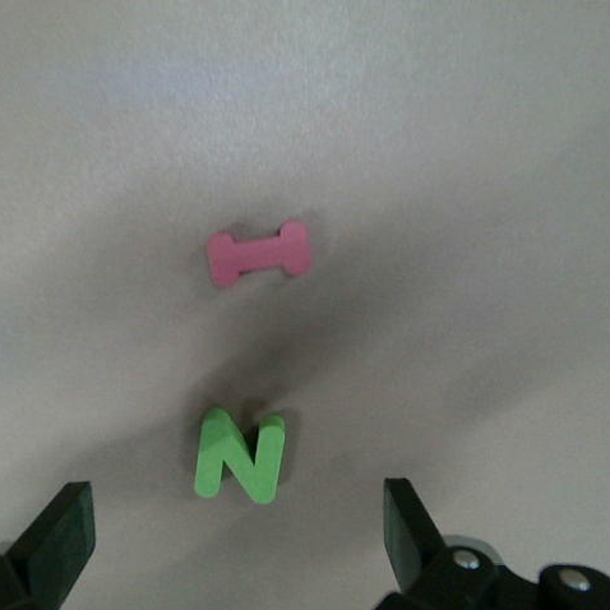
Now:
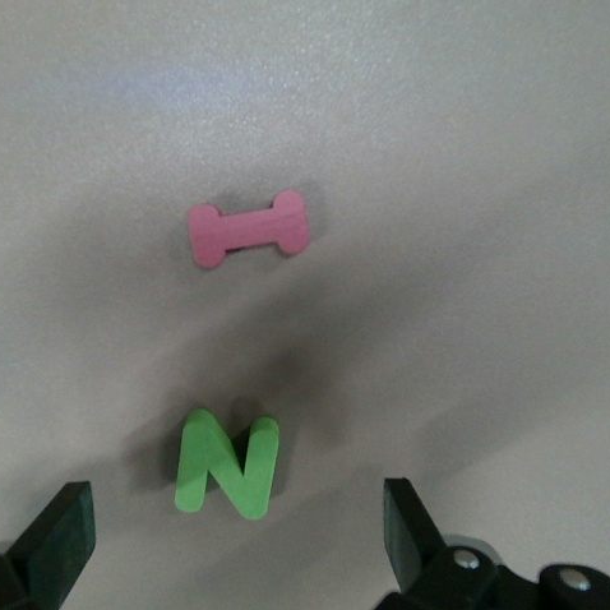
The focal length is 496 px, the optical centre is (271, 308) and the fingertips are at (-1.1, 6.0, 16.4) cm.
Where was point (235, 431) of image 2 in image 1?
[247, 426]
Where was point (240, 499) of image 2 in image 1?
[251, 486]
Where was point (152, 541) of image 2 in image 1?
[172, 523]
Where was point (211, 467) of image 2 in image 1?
[226, 458]
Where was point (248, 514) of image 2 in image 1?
[258, 499]
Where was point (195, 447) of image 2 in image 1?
[212, 441]
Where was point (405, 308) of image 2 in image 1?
[401, 311]
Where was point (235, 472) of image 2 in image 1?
[247, 463]
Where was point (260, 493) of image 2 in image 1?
[269, 480]
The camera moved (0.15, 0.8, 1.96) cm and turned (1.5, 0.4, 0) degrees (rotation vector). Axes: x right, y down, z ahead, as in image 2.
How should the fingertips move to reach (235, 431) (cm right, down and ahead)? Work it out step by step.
Same point in image 1: (247, 426)
Lens distortion: small
Without the rotation = (247, 426) rotated by (-1.5, -0.4, 0) degrees = (243, 440)
Disparity in y = 440 - 431 = 9 px, too small to triangulate
Depth ~ 15.6 cm
Right of the camera = (x - centre x) * depth / focal length = (235 - 271) * 15.6 / 496 = -1.1 cm
Down from the camera = (y - centre y) * depth / focal length = (431 - 308) * 15.6 / 496 = 3.9 cm
Offset = (right, down, depth) - fingertips = (-1.1, 3.9, 15.6) - (-1.1, 6.0, 16.4) = (0.0, -2.1, -0.8) cm
If I closed now, would that point be between the fingertips? no
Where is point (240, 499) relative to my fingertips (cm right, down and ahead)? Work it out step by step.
Same point in image 1: (251, 486)
Lens distortion: small
Without the rotation = (251, 486) rotated by (-1.5, -0.4, 0) degrees = (247, 501)
Disparity in x = 247 - 240 = 7 px, too small to triangulate
Depth ~ 15.4 cm
Right of the camera = (x - centre x) * depth / focal length = (240 - 271) * 15.4 / 496 = -1.0 cm
Down from the camera = (y - centre y) * depth / focal length = (499 - 308) * 15.4 / 496 = 5.9 cm
Offset = (right, down, depth) - fingertips = (-1.0, 5.9, 15.4) - (-1.1, 6.0, 16.4) = (0.1, -0.1, -1.0) cm
If I closed now, would that point be between the fingertips? yes
